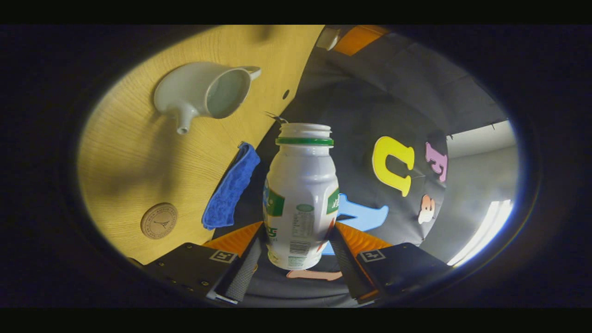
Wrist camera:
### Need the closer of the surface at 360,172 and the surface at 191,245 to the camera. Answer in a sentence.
Weighing the surface at 360,172 against the surface at 191,245 for camera distance, the nearer is the surface at 191,245.

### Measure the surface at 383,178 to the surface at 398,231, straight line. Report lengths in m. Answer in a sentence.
A string stretched from the surface at 383,178 to the surface at 398,231 would measure 0.288 m.

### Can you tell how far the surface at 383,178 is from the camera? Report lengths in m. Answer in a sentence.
From the viewpoint of this photo, the surface at 383,178 is 0.566 m away.

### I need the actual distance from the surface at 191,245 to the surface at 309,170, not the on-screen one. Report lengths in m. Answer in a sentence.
The straight-line distance between the surface at 191,245 and the surface at 309,170 is 0.099 m.

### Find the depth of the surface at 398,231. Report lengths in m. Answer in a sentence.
From the lens, the surface at 398,231 is about 0.521 m away.

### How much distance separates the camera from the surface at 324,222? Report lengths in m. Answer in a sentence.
In camera coordinates, the surface at 324,222 has a depth of 0.108 m.

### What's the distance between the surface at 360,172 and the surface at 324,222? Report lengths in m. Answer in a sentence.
The surface at 360,172 and the surface at 324,222 sit about 0.534 m from each other.

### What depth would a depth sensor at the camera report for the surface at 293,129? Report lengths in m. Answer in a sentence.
The distance between the lens and the surface at 293,129 is 0.096 m.

